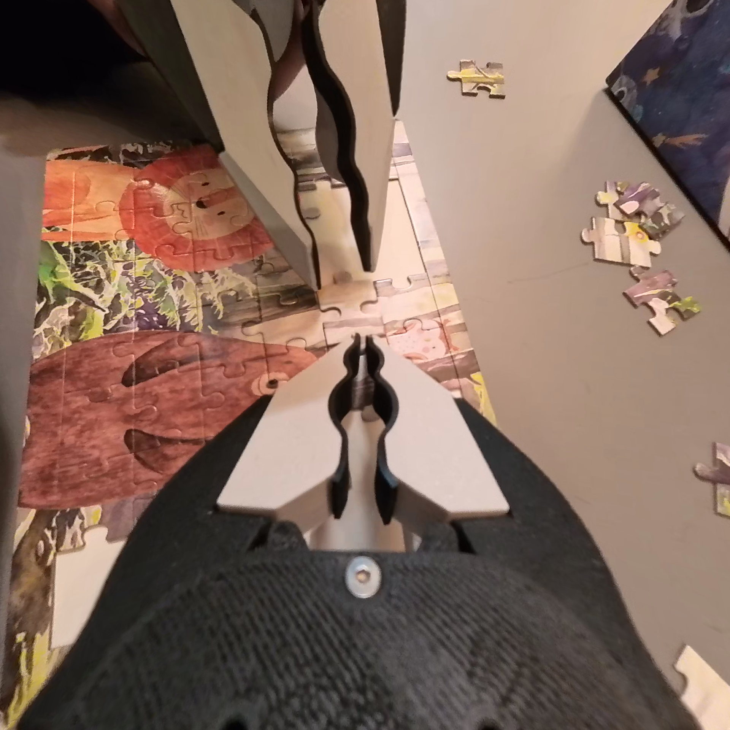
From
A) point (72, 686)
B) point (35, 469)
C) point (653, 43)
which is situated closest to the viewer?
point (72, 686)

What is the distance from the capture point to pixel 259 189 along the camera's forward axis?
0.392ft

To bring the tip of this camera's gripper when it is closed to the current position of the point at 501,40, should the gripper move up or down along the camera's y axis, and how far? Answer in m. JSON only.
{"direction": "up", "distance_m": 0.235}

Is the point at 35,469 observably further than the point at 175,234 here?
No

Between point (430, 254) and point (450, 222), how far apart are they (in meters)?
0.027

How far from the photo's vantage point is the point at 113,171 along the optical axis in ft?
0.593

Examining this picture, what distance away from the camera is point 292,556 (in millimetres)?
52

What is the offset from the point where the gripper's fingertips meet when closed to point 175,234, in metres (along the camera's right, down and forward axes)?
(-0.106, -0.059, 0.019)

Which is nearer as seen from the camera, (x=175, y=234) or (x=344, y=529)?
(x=344, y=529)

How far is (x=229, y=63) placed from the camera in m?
0.102

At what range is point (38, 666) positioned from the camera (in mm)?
116

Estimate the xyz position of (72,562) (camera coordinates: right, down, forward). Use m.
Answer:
(-0.120, 0.081, 0.126)

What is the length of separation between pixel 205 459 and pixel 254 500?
0.019 metres

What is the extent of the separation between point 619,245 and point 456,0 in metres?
0.242

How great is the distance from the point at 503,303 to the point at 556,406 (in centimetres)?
6.1

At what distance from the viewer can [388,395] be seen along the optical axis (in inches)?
3.87

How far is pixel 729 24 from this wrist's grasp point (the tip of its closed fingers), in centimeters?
27.0

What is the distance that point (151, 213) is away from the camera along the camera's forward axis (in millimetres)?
175

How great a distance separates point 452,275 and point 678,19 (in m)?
0.213

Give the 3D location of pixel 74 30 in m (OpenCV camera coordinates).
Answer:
(-0.178, -0.204, 0.187)

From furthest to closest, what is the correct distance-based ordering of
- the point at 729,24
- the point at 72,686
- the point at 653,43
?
1. the point at 653,43
2. the point at 729,24
3. the point at 72,686

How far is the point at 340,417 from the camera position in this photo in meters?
0.104

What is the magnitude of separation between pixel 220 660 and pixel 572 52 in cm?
38.6

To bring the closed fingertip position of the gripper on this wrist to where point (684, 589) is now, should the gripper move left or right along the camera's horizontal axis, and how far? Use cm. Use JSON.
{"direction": "right", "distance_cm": 14.2}

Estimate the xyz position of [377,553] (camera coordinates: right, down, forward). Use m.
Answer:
(0.002, 0.033, 0.053)

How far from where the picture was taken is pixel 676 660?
12.8 cm

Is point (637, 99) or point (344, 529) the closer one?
point (344, 529)
